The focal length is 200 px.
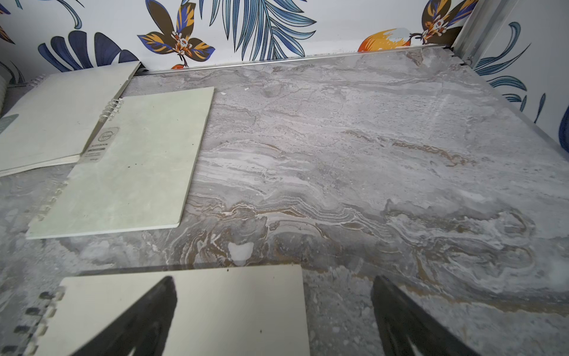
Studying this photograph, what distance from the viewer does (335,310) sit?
13.4cm

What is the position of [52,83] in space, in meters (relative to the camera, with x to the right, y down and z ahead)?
(-0.438, -0.166, 0.388)

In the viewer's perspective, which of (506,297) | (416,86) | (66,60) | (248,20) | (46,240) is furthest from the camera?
(66,60)

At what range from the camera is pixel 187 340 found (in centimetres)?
13.0

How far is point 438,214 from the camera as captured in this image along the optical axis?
0.546ft

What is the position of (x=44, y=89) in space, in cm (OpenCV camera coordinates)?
(-43.8, -15.0, 37.6)

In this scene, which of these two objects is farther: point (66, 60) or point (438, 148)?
point (66, 60)

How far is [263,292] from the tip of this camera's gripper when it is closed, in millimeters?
55

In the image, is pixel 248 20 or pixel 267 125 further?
pixel 248 20

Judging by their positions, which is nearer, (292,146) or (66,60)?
(292,146)

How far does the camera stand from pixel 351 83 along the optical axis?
29.5 centimetres

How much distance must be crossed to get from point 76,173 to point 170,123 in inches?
4.61

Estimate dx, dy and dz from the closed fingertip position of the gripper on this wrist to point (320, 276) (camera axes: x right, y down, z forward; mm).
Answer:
(32, 19, 52)

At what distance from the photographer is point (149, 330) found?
68 millimetres

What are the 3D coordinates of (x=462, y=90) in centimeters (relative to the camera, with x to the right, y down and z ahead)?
(24.7, -10.5, 26.4)

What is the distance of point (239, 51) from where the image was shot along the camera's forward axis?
0.39 metres

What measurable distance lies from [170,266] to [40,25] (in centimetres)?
53.3

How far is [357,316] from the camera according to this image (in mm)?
131

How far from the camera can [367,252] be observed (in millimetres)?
154

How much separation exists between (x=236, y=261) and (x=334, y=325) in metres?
0.08

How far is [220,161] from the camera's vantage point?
0.741ft

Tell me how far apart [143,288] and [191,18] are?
1.311 feet

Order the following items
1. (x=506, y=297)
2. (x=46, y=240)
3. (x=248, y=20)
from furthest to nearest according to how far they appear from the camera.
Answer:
1. (x=248, y=20)
2. (x=46, y=240)
3. (x=506, y=297)

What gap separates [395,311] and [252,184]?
148 millimetres

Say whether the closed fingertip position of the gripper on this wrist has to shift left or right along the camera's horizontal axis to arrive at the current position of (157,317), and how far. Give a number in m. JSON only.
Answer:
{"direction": "left", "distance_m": 0.044}

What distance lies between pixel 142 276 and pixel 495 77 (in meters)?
0.52

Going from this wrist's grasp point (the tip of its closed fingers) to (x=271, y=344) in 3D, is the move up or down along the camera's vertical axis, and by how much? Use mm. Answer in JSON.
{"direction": "down", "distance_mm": 49}
